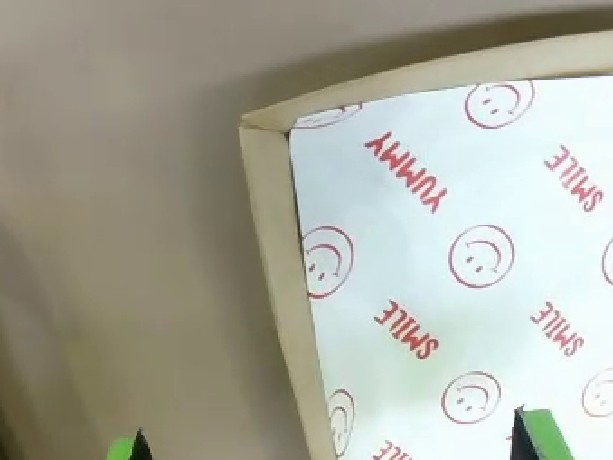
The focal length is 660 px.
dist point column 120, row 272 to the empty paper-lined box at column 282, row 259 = 1.8 inches
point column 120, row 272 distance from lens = 6.6 inches
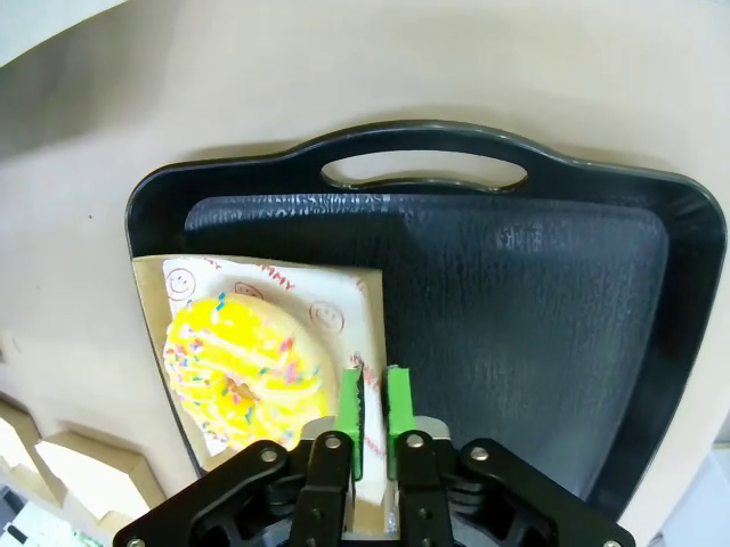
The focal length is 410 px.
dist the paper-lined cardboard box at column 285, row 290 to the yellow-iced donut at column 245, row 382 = 1.8 inches
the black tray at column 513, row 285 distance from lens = 7.4 inches
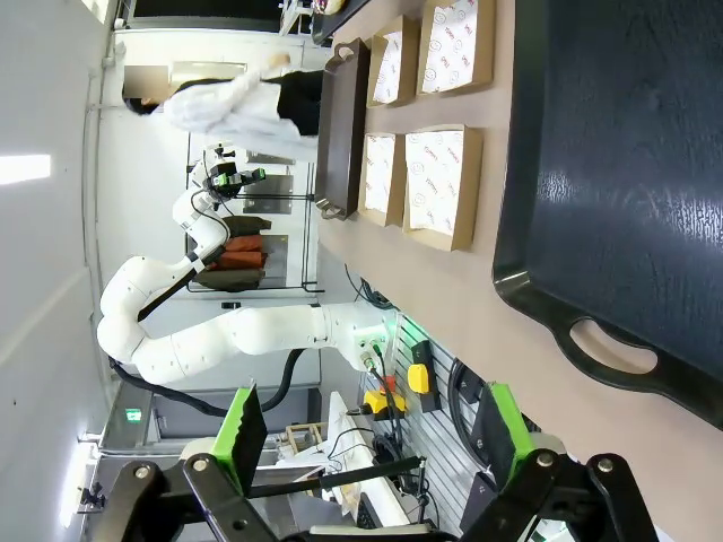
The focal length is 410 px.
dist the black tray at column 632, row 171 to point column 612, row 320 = 4.5 inches
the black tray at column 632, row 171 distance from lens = 9.9 inches
